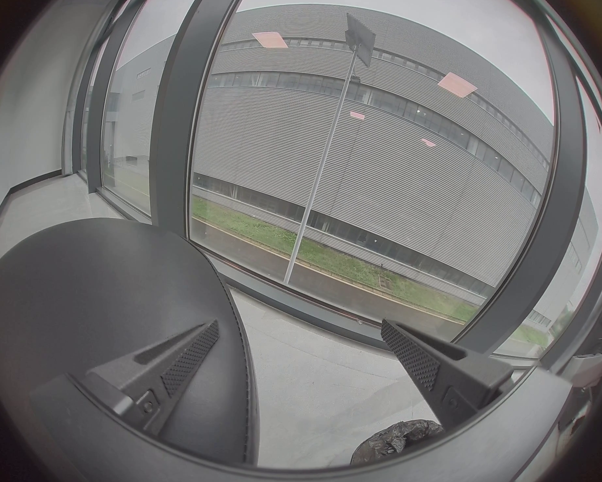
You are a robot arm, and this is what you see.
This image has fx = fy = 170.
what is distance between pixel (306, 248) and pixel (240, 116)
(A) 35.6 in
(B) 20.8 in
B
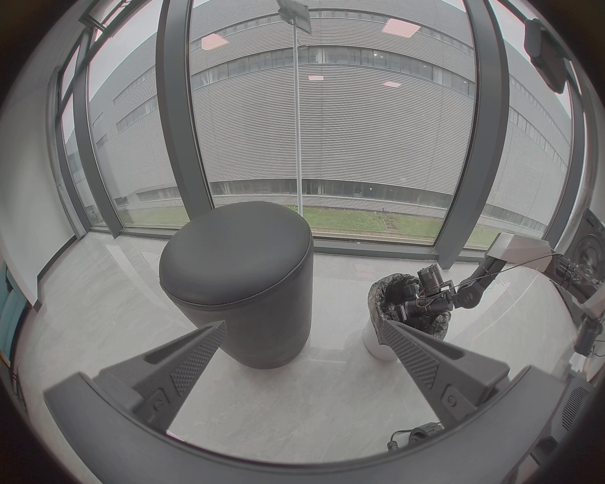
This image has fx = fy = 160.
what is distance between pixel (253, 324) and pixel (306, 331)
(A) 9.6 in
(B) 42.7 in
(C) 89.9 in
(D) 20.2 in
A
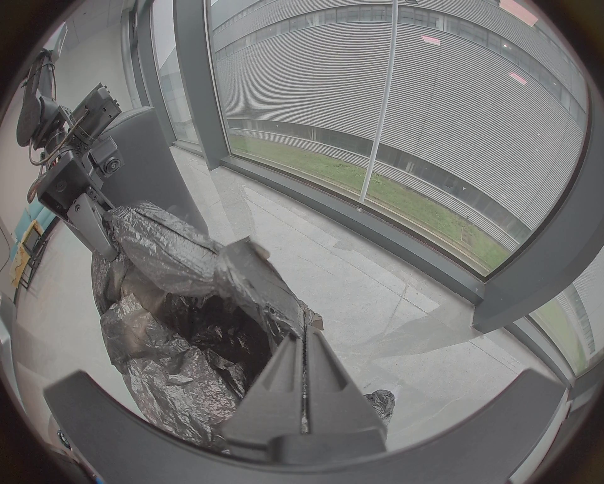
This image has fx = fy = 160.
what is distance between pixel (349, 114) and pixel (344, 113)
0.5 in.
